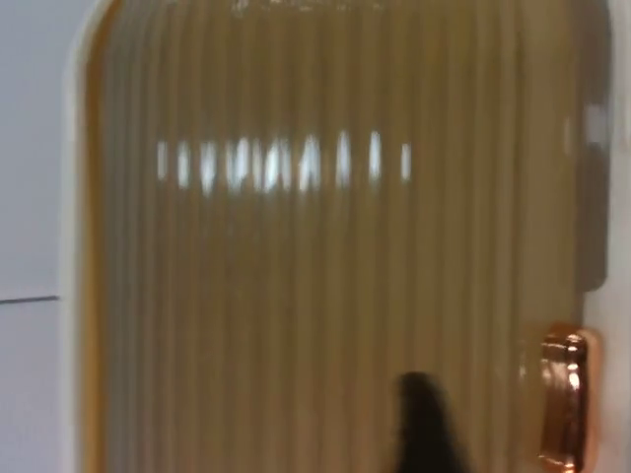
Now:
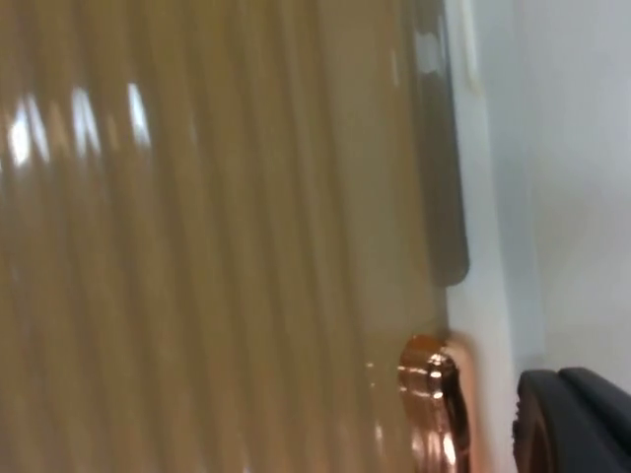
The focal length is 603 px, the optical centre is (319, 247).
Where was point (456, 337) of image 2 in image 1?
[589, 330]
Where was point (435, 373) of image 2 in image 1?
[571, 348]
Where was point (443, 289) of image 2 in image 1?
[581, 293]
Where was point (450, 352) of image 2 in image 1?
[585, 335]
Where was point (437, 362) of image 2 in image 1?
[574, 340]
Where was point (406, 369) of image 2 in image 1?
[549, 344]
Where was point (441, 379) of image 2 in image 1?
[575, 353]
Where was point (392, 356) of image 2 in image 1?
[539, 334]
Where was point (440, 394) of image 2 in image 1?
[574, 365]
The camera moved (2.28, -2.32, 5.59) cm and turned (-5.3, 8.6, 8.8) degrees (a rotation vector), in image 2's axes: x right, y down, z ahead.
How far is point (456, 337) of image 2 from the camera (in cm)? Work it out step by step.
In image 1: (589, 330)
Lens distortion: small
Without the rotation = (589, 330) rotated by (5.3, -8.6, -8.8) degrees = (490, 238)
Parallax in y = 238 - 337 = -99 px
Pixels from centre = 238 - 247 = -9 px
Depth = (focal length * move down - pixels from centre * move ahead) / parallax = (603 * (-2.32) - (-9) * 5.59) / (-99) = (-1398.96 - (-50.31)) / (-99) = -1348.65 / (-99) = 13.6 cm
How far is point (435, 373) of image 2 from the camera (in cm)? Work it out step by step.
In image 1: (571, 348)
Lens distortion: small
Without the rotation = (571, 348) rotated by (5.3, -8.6, -8.8) degrees = (476, 257)
Parallax in y = 257 - 373 = -116 px
Pixels from centre = 257 - 247 = 10 px
Depth = (focal length * move down - pixels from centre * move ahead) / parallax = (603 * (-2.32) - 10 * 5.59) / (-116) = (-1398.96 - 55.9) / (-116) = -1454.86 / (-116) = 12.5 cm
